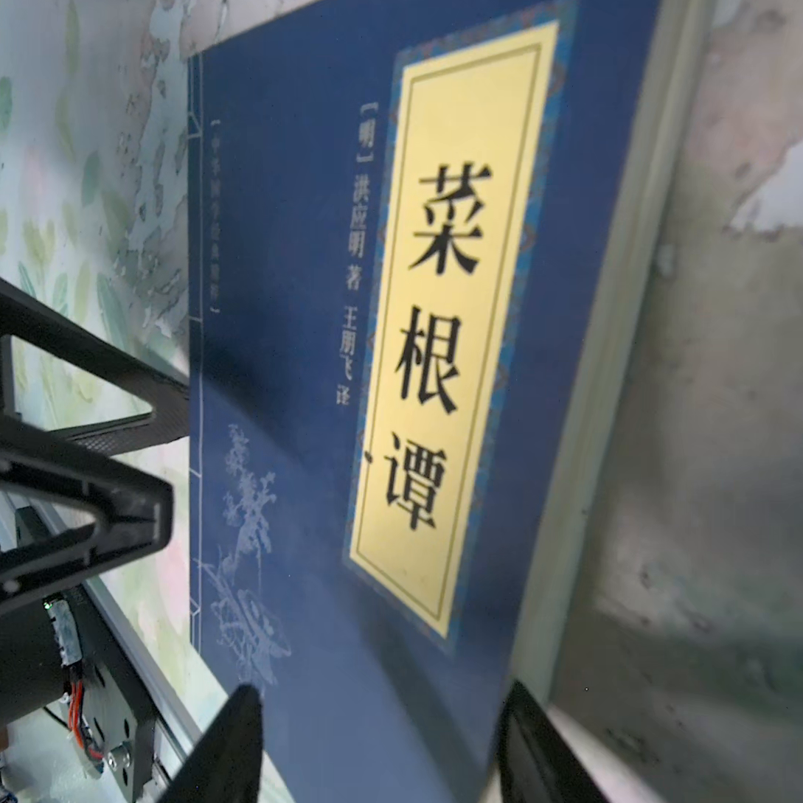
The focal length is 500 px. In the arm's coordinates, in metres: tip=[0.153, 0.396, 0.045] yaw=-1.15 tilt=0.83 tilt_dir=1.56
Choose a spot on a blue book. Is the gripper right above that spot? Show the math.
Blue book: at (439, 131)
Where the gripper would land: (409, 676)
Error right in the picture ≈ 0.003 m
Error up in the picture ≈ 0.098 m
Picture right, in the arm's axes = (cos(yaw), sin(yaw)) = (cos(-1.15), sin(-1.15)) = (0.408, -0.913)
Picture up, in the arm's axes = (-sin(yaw), cos(yaw)) = (0.913, 0.408)
Move = error right × picture right + error up × picture up = 0.003 × (0.408, -0.913) + 0.098 × (0.913, 0.408) = (0.091, 0.037) m
Goal = tip + move = (0.153, 0.396) + (0.091, 0.037) = (0.244, 0.433) m
Length of the move = √(0.091² + 0.037²) = 0.098 m
Lined up (within 0.02 m)? 0.098 ≥ 0.02, so no
